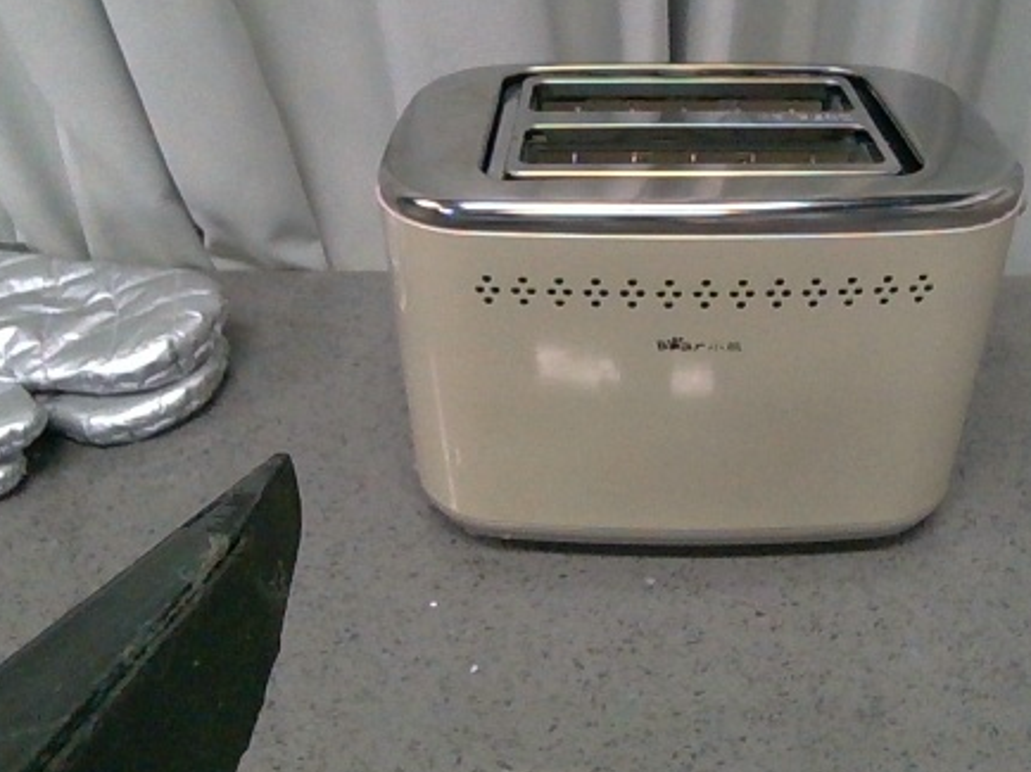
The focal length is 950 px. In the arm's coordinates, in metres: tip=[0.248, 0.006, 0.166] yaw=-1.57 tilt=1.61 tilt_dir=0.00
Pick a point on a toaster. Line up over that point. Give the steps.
Toaster: pixel (699, 314)
Where the gripper would land: below the image
Offset right in the image ≈ 0.028 m
Offset up in the image ≈ 0.228 m
Image right, in the arm's axes = (cos(yaw), sin(yaw)) = (cos(-1.57), sin(-1.57)) = (0.001, -1.000)
Image up, in the arm's axes = (-sin(yaw), cos(yaw)) = (1.000, 0.001)
Move = offset right * image right + offset up * image up = 0.028 * (0.001, -1.000) + 0.228 * (1.000, 0.001) = (0.228, -0.028) m
Goal = tip + move = (0.248, 0.006) + (0.228, -0.028) = (0.476, -0.022) m
Distance to move = sqrt(0.228^2 + (-0.028)^2) = 0.230 m
Lined up already (within 0.02 m)? 0.230 >= 0.02, so no
